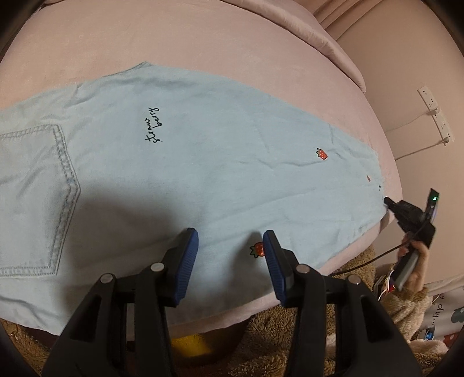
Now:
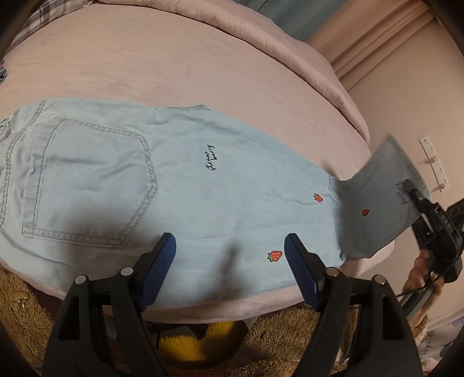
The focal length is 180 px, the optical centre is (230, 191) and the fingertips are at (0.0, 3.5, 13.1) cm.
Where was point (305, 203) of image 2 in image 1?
[303, 164]
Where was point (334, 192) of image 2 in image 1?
[339, 146]
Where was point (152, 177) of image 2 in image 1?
[67, 176]
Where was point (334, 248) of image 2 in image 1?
[347, 219]
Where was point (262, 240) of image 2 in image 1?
[239, 230]
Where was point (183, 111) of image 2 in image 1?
[116, 76]
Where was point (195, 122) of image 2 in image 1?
[131, 85]
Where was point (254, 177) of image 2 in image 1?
[220, 141]
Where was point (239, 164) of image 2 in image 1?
[195, 126]
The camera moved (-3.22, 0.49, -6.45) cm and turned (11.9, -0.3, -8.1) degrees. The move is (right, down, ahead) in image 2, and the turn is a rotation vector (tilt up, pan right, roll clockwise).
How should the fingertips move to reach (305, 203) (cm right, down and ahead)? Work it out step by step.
Match in image 1: (303, 164)
Lens distortion: too large to triangulate
Estimated depth ≈ 23.2 cm
Right of the camera ≈ 10.3 cm
Down from the camera ≈ 1.7 cm
From the fingertips = (right, down, depth) - fingertips = (10.3, 1.7, 23.2) - (0.0, 3.5, 13.1) = (10.3, -1.8, 10.1) cm
If I closed now, would that point be between the fingertips? no
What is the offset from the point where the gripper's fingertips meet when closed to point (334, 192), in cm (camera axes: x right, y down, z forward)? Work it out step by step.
Match in image 1: (339, 146)
Lens distortion: too large to triangulate
Estimated depth ≈ 28.3 cm
Right of the camera ≈ 18.6 cm
Down from the camera ≈ 0.2 cm
From the fingertips = (right, down, depth) - fingertips = (18.6, 0.2, 28.3) - (0.0, 3.5, 13.1) = (18.6, -3.3, 15.2) cm
If I closed now, would that point be between the fingertips? no
